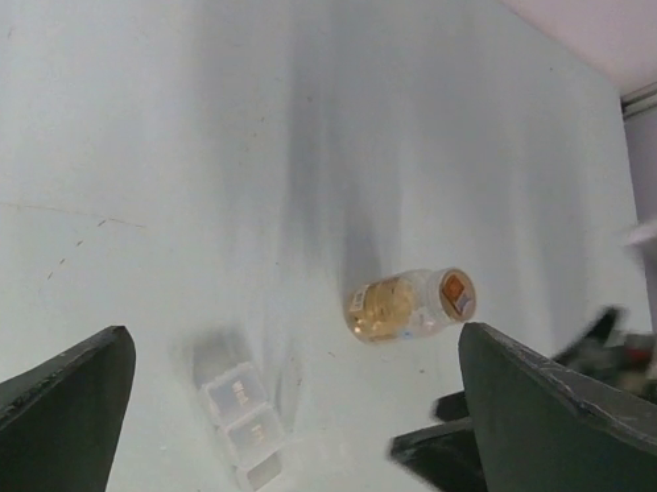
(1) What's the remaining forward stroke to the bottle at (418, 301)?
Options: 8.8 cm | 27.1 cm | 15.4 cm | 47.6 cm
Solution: 15.4 cm
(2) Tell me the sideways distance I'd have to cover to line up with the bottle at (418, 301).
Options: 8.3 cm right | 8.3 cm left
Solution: 8.3 cm right
